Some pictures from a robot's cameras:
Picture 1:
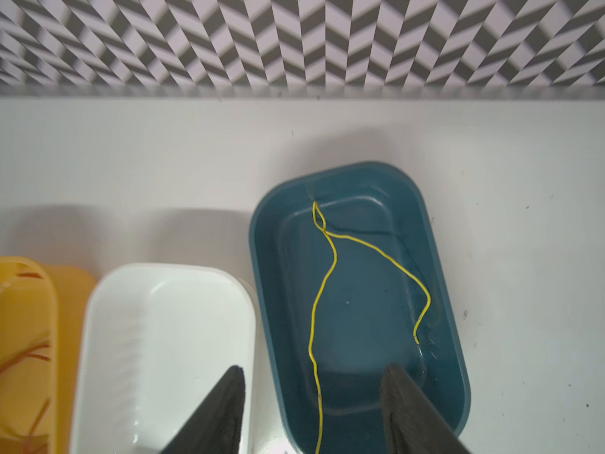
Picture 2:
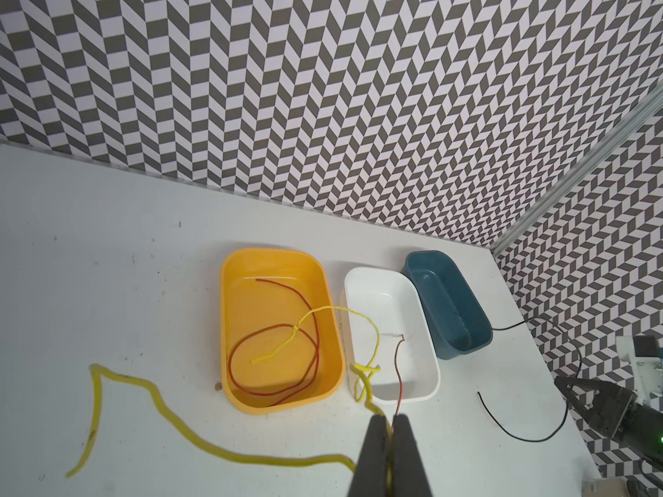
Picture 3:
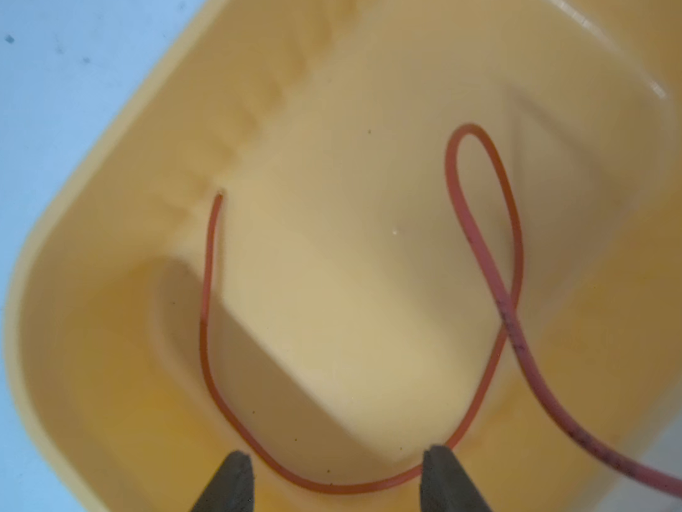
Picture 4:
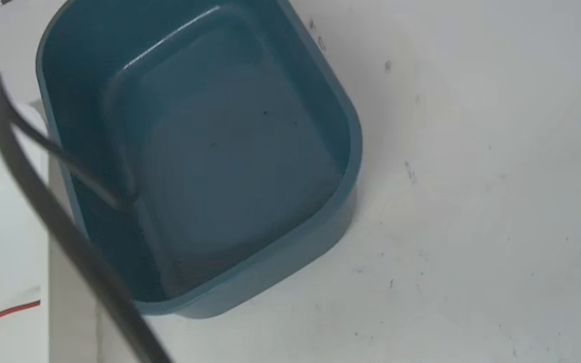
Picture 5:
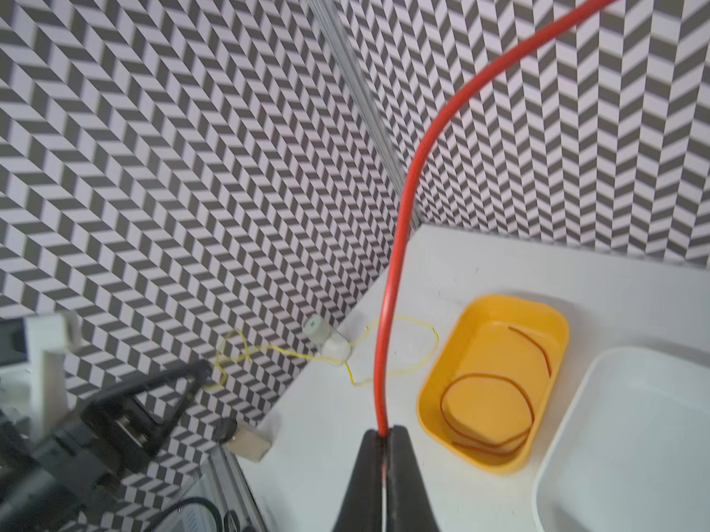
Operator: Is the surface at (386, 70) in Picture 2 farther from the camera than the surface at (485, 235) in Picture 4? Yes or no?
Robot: yes
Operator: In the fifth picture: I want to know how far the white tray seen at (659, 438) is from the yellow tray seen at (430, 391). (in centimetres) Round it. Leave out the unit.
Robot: 28
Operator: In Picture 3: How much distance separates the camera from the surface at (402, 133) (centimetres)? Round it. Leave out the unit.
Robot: 18
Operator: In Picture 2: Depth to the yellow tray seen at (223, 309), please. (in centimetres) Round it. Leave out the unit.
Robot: 43
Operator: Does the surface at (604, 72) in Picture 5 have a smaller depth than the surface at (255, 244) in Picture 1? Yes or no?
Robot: no
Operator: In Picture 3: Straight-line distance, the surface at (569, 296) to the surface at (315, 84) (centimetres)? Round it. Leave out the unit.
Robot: 13
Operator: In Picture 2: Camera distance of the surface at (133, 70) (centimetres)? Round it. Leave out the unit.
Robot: 53
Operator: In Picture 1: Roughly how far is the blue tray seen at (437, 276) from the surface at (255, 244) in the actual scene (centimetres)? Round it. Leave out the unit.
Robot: 17
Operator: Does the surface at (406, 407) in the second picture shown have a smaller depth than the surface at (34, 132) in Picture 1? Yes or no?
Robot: no
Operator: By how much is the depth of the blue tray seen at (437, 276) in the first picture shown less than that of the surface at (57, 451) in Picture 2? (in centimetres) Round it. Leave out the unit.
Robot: 10
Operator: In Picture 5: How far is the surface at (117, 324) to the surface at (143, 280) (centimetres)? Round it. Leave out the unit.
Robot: 8
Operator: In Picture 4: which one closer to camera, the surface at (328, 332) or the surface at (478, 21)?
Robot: surface at (328, 332)
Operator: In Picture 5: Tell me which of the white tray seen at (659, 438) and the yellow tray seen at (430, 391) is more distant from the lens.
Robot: yellow tray
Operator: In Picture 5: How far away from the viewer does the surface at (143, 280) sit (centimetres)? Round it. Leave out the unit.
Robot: 55
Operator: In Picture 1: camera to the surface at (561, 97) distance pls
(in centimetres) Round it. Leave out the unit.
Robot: 31
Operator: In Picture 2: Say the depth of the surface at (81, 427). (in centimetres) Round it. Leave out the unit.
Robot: 35
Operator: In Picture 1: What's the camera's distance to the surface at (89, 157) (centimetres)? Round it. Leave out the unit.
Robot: 34
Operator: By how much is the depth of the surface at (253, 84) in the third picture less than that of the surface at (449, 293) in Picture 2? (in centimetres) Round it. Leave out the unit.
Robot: 54
